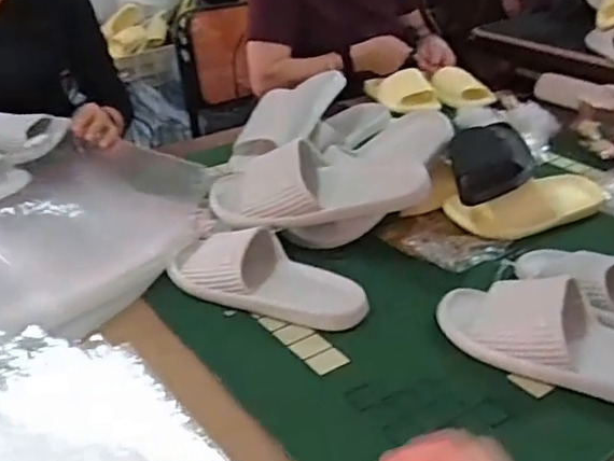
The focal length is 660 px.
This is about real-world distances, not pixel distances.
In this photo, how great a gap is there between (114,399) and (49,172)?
602mm

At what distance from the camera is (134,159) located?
1.27m

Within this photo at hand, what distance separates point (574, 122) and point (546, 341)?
0.92 metres

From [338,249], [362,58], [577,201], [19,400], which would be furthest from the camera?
[362,58]

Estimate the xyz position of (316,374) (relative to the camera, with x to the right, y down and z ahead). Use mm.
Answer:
(10, 150, 684)

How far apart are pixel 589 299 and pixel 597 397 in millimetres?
142

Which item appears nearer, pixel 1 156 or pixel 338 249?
pixel 338 249

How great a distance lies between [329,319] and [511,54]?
1.16m

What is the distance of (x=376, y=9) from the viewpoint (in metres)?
1.73

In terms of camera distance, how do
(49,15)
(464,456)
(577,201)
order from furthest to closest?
1. (49,15)
2. (577,201)
3. (464,456)

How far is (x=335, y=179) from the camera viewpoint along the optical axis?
91.1 cm

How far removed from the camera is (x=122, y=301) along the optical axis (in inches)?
31.77

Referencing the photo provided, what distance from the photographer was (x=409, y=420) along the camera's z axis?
2.013 feet

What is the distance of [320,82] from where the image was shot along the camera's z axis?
43.61 inches

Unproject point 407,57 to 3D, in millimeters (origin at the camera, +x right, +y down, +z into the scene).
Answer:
(247, -424, 1622)

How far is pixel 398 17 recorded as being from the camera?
5.774 feet

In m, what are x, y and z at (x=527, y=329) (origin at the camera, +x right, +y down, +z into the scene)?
(0.228, 0.102, 0.677)

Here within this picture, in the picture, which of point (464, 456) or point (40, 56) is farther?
point (40, 56)

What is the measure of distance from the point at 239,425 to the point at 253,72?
111.9cm

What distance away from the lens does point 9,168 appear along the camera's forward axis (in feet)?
3.46

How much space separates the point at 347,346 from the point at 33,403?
322 mm

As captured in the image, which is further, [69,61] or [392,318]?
[69,61]

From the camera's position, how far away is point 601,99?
1.39 meters
